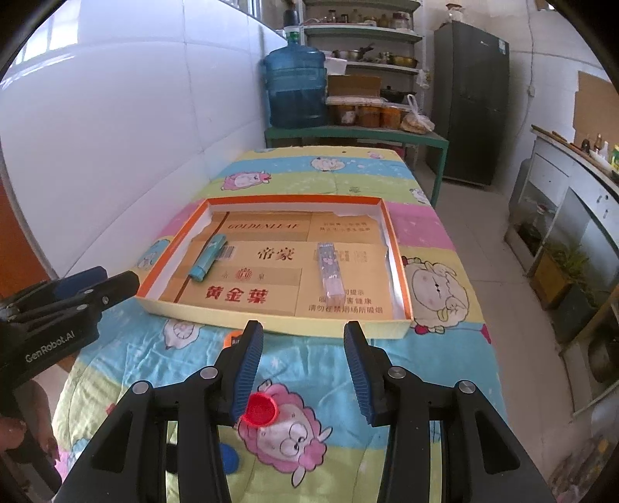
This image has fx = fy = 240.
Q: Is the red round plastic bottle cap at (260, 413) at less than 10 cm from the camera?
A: no
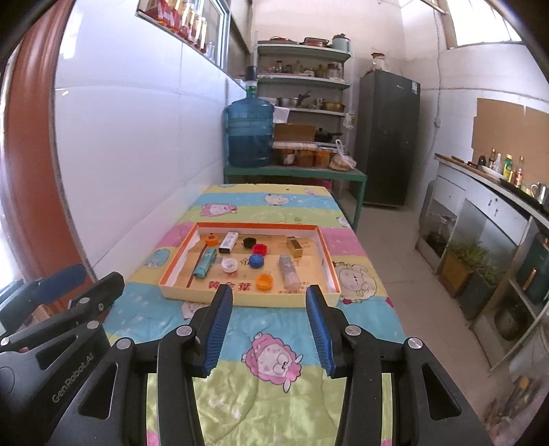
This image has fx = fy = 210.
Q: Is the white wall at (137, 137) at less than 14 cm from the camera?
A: no
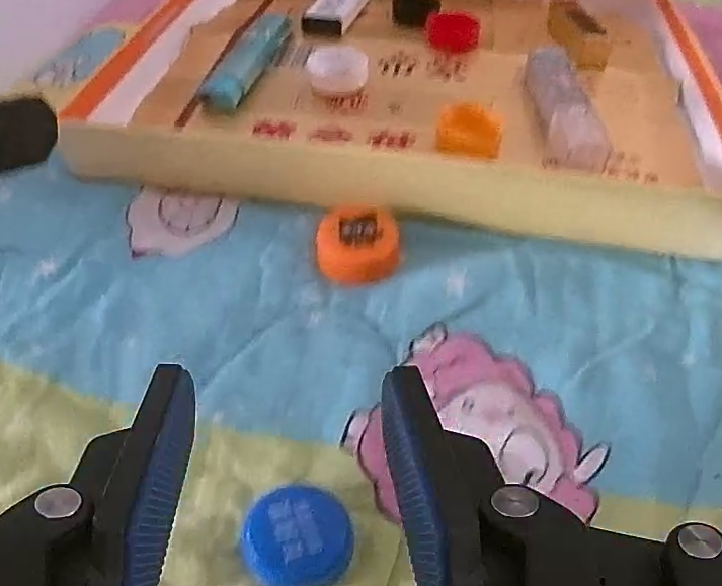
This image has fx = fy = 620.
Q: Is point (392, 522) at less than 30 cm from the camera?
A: yes
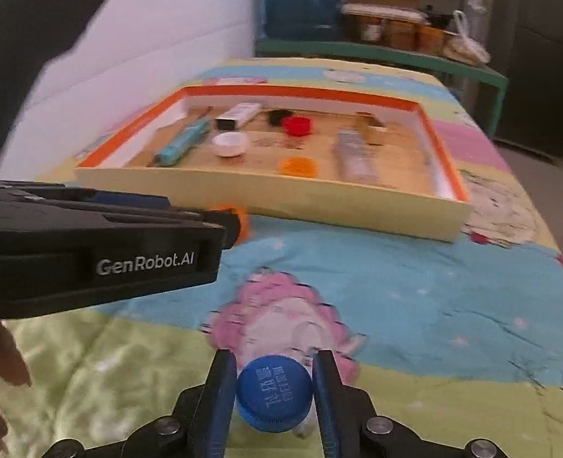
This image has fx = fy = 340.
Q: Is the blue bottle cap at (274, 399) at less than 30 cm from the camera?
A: yes
